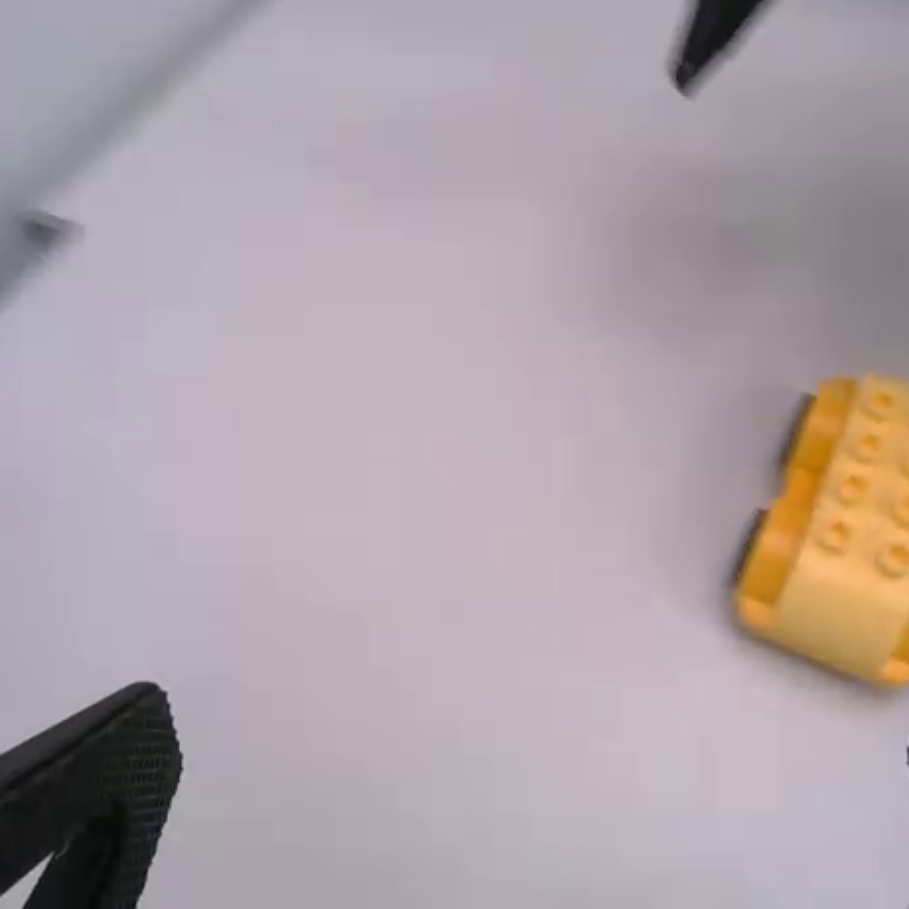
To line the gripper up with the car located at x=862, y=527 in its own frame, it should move 0.09 metres right and 0.04 metres down.
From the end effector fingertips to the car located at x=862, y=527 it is 0.15 metres.
